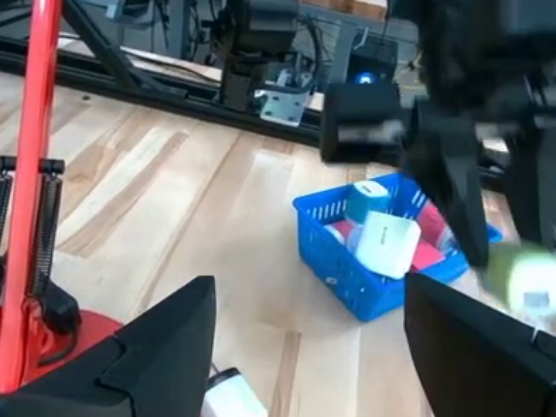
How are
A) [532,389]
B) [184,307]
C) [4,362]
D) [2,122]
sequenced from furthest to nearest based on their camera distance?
[2,122]
[4,362]
[184,307]
[532,389]

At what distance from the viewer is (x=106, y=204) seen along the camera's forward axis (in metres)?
0.428

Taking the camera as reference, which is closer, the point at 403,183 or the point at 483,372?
the point at 483,372

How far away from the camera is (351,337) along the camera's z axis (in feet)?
1.163

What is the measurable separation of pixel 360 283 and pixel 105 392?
0.302 m

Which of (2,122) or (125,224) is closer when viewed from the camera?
(125,224)

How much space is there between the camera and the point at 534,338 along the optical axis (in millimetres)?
72

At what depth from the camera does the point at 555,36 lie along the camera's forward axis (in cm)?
20.7

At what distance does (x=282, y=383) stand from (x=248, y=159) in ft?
0.960

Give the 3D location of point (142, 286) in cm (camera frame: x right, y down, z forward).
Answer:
(-10.6, 6.1, 35.7)

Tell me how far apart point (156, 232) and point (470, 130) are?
0.894 ft

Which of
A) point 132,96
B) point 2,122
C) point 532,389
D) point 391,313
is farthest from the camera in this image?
point 132,96

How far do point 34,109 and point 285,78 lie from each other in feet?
1.450

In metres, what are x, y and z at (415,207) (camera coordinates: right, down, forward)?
(0.132, -0.001, 0.444)

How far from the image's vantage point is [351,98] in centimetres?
25.0

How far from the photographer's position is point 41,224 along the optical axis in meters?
0.220

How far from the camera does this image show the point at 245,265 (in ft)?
1.304

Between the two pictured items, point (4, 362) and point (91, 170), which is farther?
point (91, 170)

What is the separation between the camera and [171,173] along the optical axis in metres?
0.490

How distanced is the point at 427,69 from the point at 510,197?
0.294 ft

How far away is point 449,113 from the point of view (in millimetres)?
254

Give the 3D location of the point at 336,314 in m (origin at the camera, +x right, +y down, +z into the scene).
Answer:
(0.046, 0.085, 0.369)

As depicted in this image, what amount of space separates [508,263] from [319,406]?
0.158 m
